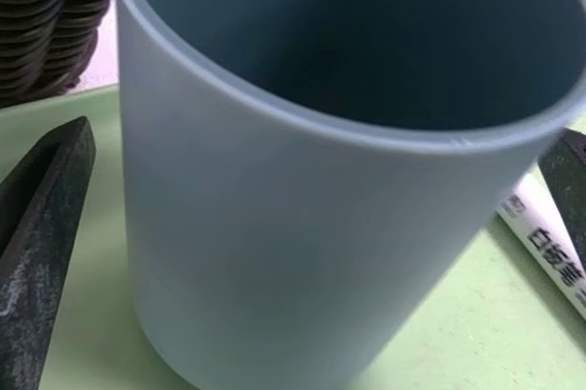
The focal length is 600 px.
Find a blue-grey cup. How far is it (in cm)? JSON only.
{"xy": [362, 42], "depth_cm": 12.9}
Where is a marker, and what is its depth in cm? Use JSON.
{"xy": [527, 212], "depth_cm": 18.4}
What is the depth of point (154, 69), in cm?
7.2
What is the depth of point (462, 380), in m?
0.159
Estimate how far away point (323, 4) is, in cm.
12.5
